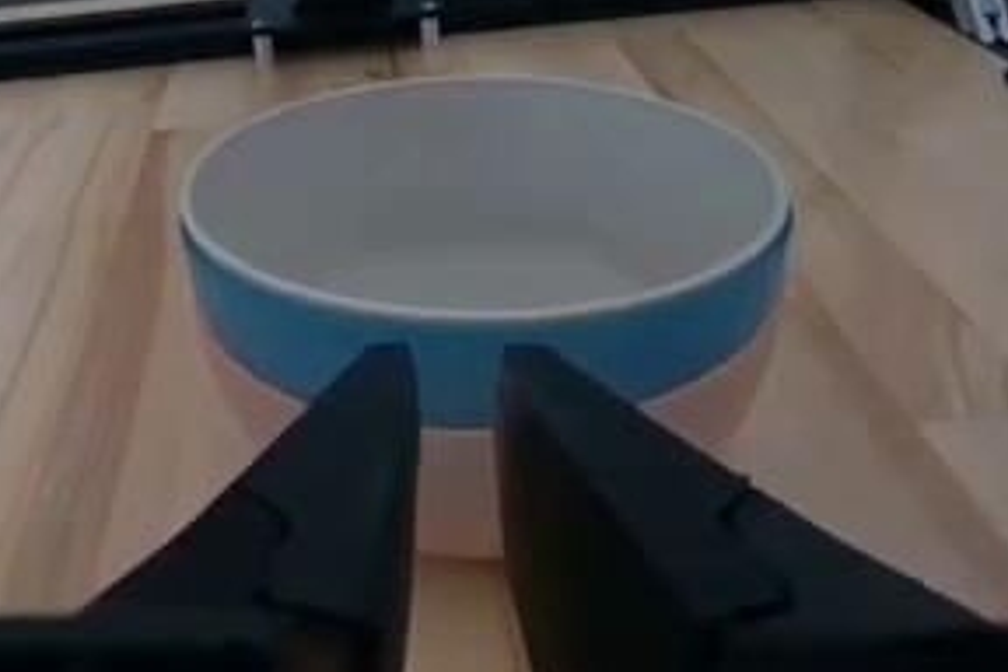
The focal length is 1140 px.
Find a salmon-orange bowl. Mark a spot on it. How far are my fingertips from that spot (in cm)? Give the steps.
Where the fingertips would meet: pixel (476, 407), depth ≈ 11.0 cm
Salmon-orange bowl: pixel (453, 218), depth ≈ 39.8 cm
Ahead = object depth − fingertip depth = 39.8 − 11.0 = 28.8 cm
Right of the fingertips ≈ 1.8 cm
Down from the fingertips ≈ -1.6 cm
Distance = √(ahead² + right² + down²) = √(28.8² + 1.8² + (-1.6)²) = 28.9 cm
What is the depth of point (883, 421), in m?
0.349
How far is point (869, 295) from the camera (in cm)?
41.4
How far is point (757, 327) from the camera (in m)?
0.280
